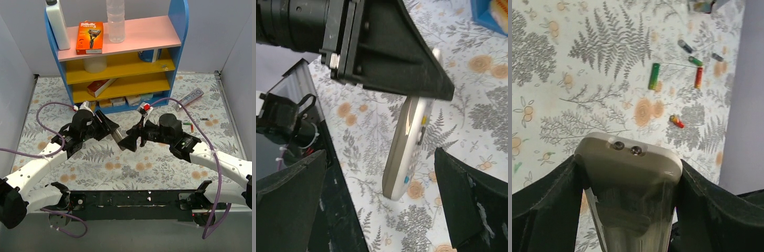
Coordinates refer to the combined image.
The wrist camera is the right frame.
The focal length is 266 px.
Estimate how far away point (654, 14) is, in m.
0.41
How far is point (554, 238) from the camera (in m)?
0.09
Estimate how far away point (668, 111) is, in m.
0.49
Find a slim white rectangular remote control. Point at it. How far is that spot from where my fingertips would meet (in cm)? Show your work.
Where the fingertips would meet: at (629, 164), depth ≈ 14.9 cm
Slim white rectangular remote control: at (630, 211), depth ≈ 13.1 cm
Ahead = object depth − fingertip depth = 13.1 − 14.9 = -1.8 cm
Right of the fingertips ≈ 0.1 cm
Down from the fingertips ≈ 2.1 cm
Distance = √(ahead² + right² + down²) = √((-1.8)² + 0.1² + 2.1²) = 2.8 cm
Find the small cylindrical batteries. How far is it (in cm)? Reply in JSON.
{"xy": [654, 75], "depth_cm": 42.6}
